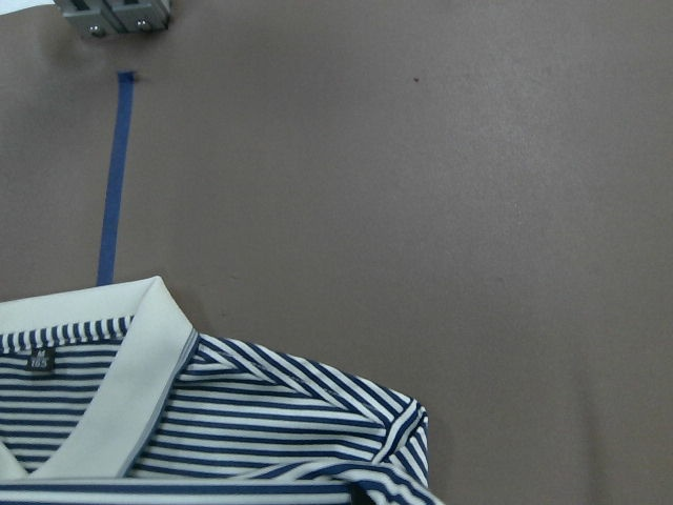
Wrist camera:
From the lens, point 59,40 is about 328 mm away.
Point 205,216 is at a depth of 283 mm.
The depth of point 563,486 is 229 mm.
From the viewpoint of this photo, point 417,214 is 269 mm away.
Point 321,136 has a depth from the camera of 287 mm.
